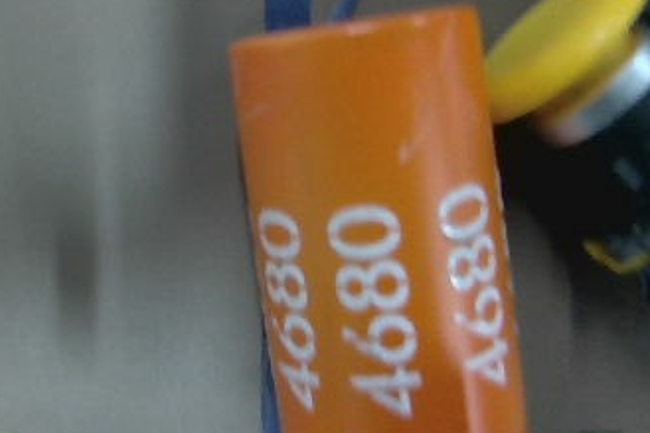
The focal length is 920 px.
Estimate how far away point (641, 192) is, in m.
0.17
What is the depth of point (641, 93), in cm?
16.3
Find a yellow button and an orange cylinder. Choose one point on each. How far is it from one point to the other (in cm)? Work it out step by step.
Yellow button: at (579, 24), depth ~ 16.2 cm
Orange cylinder: at (360, 113), depth ~ 15.2 cm
Offset in the image plane ~ 4.3 cm
Depth offset = 16.2 - 15.2 = 1.0 cm
Total distance = sqrt(offset in the image plane**2 + depth offset**2) = sqrt(4.3**2 + 1.0**2) = 4.4 cm
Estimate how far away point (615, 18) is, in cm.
15.9
